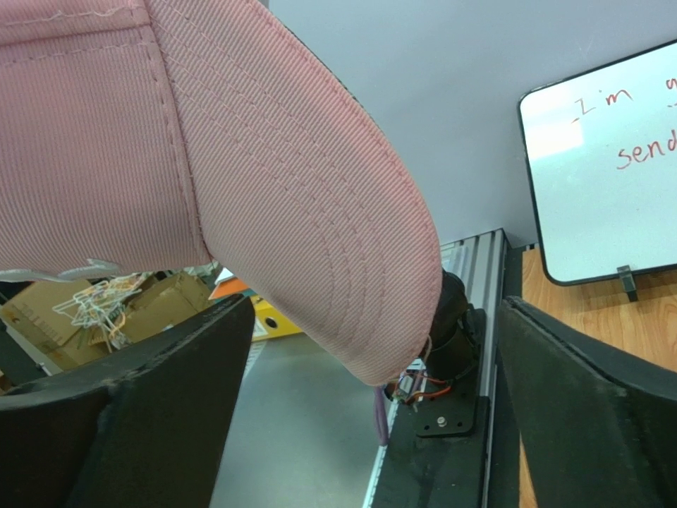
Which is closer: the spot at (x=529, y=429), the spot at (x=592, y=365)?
The spot at (x=592, y=365)

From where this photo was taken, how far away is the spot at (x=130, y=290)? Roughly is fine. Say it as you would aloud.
Three hundred fifty centimetres

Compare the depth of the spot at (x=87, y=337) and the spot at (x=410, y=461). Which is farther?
The spot at (x=87, y=337)

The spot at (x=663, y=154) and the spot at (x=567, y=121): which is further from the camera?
The spot at (x=567, y=121)

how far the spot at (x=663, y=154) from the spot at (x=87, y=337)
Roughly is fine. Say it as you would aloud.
Three hundred ninety-two centimetres

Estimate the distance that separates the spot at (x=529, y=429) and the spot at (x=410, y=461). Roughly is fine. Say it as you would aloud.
Forty-three centimetres

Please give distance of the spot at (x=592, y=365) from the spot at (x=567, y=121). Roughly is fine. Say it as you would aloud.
Sixty-one centimetres

